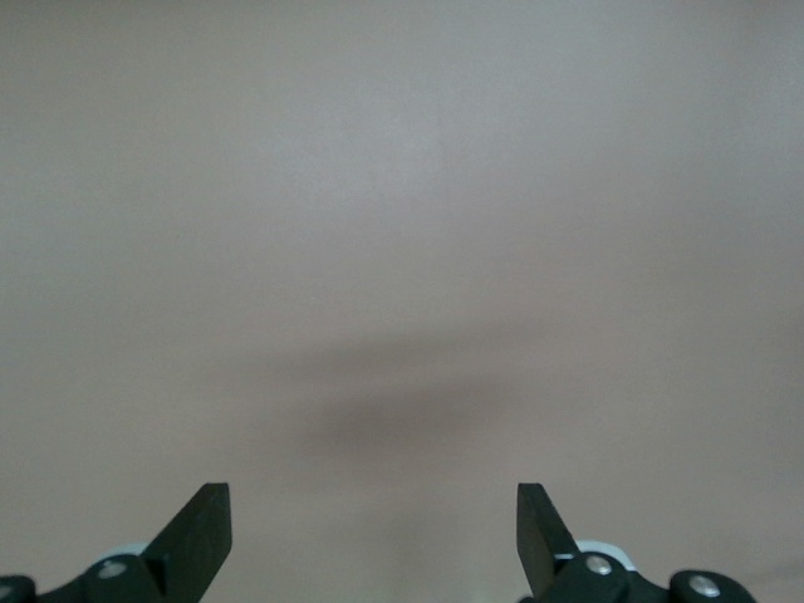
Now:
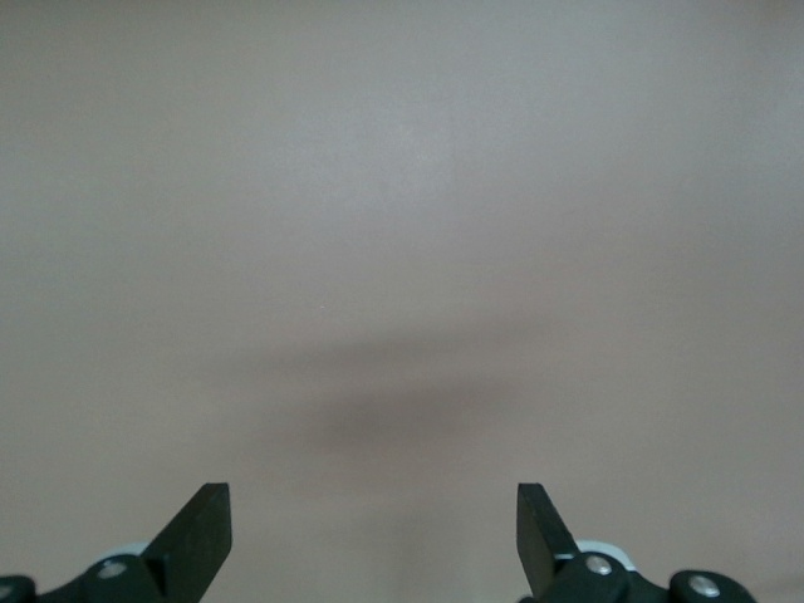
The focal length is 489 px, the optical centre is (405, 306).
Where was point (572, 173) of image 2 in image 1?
[561, 158]
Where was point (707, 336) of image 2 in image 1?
[702, 320]
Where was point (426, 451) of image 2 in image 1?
[421, 442]
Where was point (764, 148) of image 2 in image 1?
[755, 129]
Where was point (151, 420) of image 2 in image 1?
[143, 416]
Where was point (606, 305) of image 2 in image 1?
[599, 291]
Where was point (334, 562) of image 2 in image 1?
[331, 556]
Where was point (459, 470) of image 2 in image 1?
[454, 461]
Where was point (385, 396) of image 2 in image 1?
[378, 387]
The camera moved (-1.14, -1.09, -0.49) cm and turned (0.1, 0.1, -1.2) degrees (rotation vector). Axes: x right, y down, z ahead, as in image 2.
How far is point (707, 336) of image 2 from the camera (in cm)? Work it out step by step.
In image 1: (702, 320)
Lens distortion: small
Without the rotation = (702, 320) rotated by (-0.1, -0.1, 1.2) degrees = (700, 327)
Disparity in y = 327 - 336 = -9 px, too small to triangulate
Depth by eye ~ 60.2 cm
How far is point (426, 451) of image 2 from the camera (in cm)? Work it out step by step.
In image 1: (421, 442)
Lens distortion: small
Without the rotation = (421, 442) rotated by (-0.1, -0.1, 1.2) degrees = (417, 443)
Disparity in x = 417 - 426 = -9 px, too small to triangulate
Depth by eye ~ 61.6 cm
